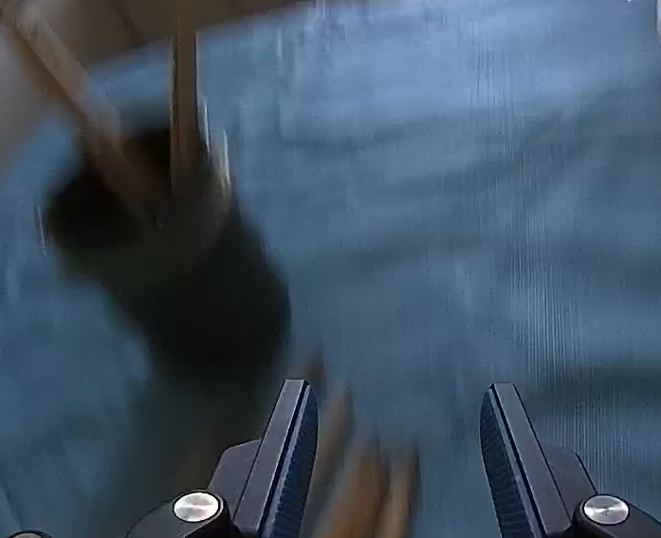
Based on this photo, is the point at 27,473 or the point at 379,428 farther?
the point at 27,473

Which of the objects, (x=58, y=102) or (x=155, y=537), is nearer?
(x=155, y=537)

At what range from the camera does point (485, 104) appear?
1.092 ft

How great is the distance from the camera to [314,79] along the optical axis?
1.374ft

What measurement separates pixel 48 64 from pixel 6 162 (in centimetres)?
115.1

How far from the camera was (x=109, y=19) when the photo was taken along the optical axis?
1.498m

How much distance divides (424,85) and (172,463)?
0.902 feet

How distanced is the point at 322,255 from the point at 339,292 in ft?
0.091

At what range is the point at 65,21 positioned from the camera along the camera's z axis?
133.3cm

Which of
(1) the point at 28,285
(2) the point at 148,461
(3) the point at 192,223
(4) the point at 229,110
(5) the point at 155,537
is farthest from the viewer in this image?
(4) the point at 229,110

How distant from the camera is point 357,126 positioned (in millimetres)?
359

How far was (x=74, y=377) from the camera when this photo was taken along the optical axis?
11.78 inches

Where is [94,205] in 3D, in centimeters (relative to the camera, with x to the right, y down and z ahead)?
(-10.3, -2.7, 23.9)

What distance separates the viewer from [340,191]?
1.062 ft

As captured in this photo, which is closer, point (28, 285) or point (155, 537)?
point (155, 537)

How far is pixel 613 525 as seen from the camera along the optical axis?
72mm

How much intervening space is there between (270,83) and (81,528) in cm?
34.0

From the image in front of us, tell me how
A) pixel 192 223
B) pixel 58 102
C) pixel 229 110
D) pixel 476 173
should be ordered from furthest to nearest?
pixel 229 110 → pixel 476 173 → pixel 58 102 → pixel 192 223

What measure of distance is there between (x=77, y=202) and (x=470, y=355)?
0.178 meters

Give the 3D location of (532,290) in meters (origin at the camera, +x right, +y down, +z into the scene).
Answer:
(0.086, 0.010, 0.239)

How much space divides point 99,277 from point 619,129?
10.51 inches

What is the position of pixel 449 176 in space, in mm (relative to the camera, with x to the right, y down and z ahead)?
(63, -49, 301)

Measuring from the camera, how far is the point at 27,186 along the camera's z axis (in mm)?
477
